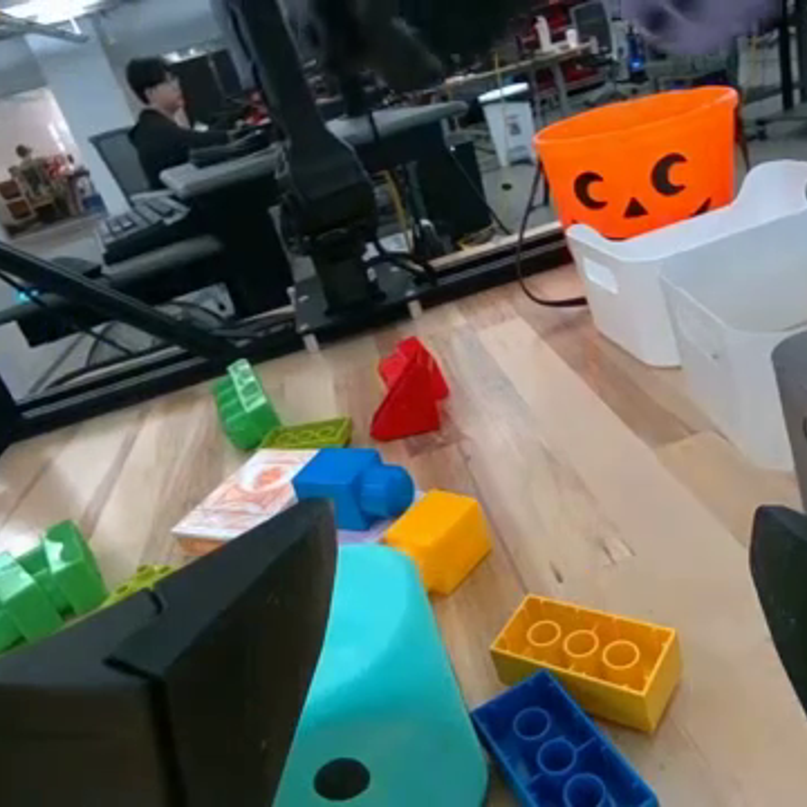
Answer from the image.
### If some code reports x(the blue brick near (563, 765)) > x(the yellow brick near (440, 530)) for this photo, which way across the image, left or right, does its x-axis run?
right

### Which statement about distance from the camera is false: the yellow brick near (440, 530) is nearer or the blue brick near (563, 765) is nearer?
the yellow brick is nearer

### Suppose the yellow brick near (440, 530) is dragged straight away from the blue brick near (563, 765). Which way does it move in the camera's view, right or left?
left

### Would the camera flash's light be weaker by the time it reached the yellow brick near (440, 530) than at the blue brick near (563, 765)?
yes

